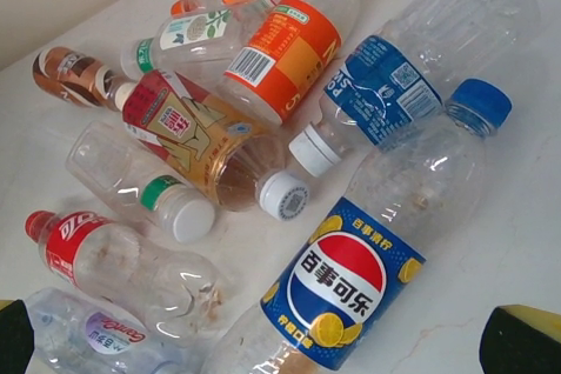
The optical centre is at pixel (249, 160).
Prompt: What is the vector from the point where the gripper's fingertips close together to the barcode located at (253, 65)? Camera axes: x right, y down, z forward. Unit: centimeters.
Response: [0.2, -10.0, 23.2]

Prompt: With the camera at the origin and axes x right, y down, z forward, what are the coordinates of the blue label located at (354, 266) in centimeters?
Response: [5.3, 5.4, 23.4]

